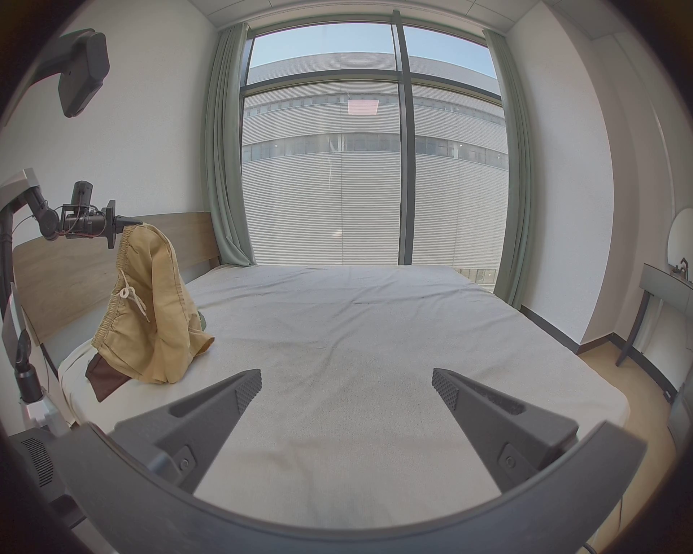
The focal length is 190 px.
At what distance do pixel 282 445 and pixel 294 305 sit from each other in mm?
576

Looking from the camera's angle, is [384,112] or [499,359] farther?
[384,112]

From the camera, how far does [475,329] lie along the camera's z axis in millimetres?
570

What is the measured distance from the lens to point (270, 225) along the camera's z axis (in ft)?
4.96

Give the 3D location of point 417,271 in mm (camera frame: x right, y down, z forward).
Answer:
(507, -39, 1275)

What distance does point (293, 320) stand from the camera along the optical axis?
67.0cm

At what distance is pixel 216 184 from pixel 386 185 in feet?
4.51

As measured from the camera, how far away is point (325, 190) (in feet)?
4.74

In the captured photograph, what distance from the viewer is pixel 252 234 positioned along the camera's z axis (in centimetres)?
152.2

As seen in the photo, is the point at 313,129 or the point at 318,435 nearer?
the point at 318,435

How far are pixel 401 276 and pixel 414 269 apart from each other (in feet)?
0.71

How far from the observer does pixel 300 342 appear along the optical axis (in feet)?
1.80

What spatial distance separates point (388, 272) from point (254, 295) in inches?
33.50

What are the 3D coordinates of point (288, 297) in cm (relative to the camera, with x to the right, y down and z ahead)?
(-27.7, 9.5, 87.6)

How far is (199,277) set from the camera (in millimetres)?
1142

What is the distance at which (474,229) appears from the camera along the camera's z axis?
1.39 metres

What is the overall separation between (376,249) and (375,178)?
592mm

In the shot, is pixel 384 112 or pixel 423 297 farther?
pixel 384 112

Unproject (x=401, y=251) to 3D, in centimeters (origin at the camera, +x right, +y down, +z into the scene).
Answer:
(45.6, -21.2, 150.7)

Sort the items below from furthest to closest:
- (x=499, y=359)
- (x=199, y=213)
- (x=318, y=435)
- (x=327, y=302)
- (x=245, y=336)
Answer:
1. (x=199, y=213)
2. (x=327, y=302)
3. (x=245, y=336)
4. (x=499, y=359)
5. (x=318, y=435)

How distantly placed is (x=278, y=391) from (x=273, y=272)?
39.41 inches

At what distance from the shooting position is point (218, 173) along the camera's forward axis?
1.18 meters

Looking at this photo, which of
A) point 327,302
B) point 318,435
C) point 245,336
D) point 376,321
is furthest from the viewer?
point 327,302
